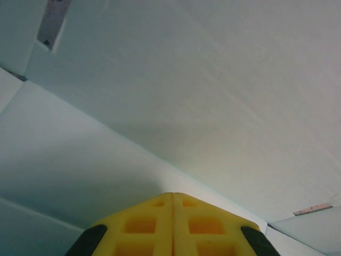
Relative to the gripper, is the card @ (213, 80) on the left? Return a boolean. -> False
